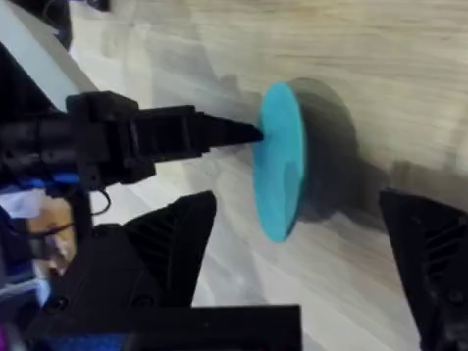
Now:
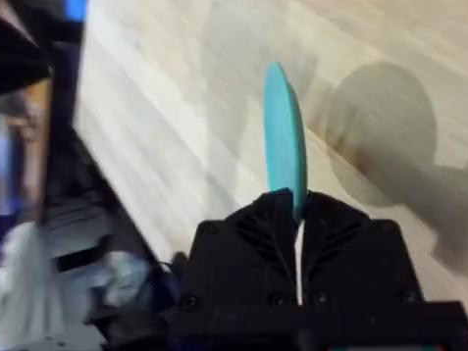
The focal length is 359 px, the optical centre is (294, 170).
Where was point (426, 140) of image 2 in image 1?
out of view
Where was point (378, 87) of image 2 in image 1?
[430, 128]
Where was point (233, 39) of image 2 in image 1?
hidden
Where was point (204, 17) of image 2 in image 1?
hidden
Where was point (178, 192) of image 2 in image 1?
hidden
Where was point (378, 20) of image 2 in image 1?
[401, 44]
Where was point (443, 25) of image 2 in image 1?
out of view
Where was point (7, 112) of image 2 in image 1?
[42, 255]
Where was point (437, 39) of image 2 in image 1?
out of view
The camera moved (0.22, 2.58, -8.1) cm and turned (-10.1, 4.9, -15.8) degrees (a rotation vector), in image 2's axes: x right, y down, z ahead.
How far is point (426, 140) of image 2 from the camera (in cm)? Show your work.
Same point in image 1: out of view, so can't triangulate
Estimated depth ≈ 26.8 cm
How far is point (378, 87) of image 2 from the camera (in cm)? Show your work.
Same point in image 1: (430, 128)
Lens distortion: small
Corrected for the turn = (430, 128) rotated by (10.1, -4.9, 15.8) degrees = (414, 100)
Parallax in x = 414 - 378 = 36 px
Pixels from centre = 414 - 294 = 120 px
Depth = (focal length * move right - pixels from centre * move ahead) / parallax = (359 * 0.22 - 120 * (-8.1)) / 36 = (78.98 - (-972)) / 36 = 1050.98 / 36 = 29.2 cm
